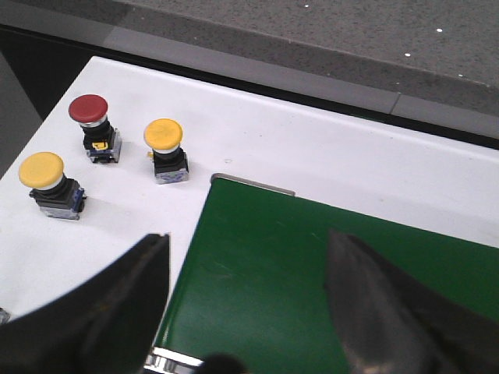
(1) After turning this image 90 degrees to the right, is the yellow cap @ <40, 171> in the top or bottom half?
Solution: top
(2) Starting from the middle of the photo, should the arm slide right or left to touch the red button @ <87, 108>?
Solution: left
